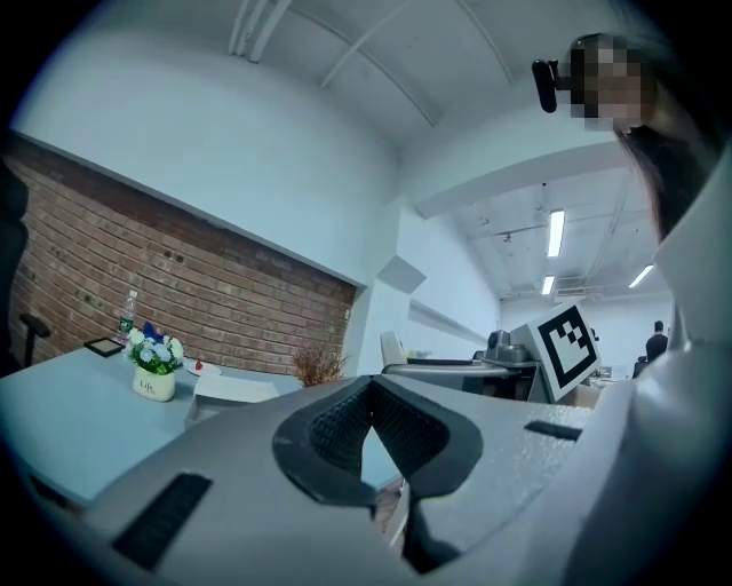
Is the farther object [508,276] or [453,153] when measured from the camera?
[508,276]

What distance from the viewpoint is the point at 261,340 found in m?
0.84

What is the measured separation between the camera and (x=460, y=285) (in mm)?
2356

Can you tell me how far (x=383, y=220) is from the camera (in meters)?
1.30

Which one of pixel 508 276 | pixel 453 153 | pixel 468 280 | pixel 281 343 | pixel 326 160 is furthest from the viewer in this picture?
pixel 508 276

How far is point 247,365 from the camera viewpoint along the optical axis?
770 mm

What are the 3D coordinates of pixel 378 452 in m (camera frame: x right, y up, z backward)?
(0.034, -0.513, -0.432)

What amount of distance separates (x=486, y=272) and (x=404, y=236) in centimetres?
359.4

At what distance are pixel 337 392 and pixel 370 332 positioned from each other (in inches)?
41.15

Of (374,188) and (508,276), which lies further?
(508,276)

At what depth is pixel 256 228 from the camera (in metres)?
0.74

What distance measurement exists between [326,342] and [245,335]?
19.76 inches

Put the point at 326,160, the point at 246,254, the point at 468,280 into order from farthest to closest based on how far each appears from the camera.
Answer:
1. the point at 468,280
2. the point at 326,160
3. the point at 246,254

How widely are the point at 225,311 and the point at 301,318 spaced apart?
42.4 centimetres

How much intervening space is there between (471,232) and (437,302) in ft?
5.93

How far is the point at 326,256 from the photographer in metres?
1.01

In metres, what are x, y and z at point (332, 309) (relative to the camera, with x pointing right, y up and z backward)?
(-0.239, -0.121, -1.156)

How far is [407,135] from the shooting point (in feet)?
5.06

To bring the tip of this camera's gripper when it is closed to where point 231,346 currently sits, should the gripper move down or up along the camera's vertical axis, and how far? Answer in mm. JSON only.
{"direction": "down", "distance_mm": 226}

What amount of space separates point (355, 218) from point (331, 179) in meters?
0.32

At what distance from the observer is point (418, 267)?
124.6cm

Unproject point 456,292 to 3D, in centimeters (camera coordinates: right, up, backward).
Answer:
(124.2, -0.8, -223.8)

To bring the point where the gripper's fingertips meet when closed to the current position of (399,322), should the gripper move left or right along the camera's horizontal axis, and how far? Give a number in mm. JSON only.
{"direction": "right", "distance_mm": 241}

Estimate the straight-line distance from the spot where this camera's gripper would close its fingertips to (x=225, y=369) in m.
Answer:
0.95

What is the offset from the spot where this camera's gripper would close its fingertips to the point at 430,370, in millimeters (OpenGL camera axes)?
(38, -4, -5)

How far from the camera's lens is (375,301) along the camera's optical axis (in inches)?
45.80

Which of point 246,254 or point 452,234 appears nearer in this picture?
point 246,254
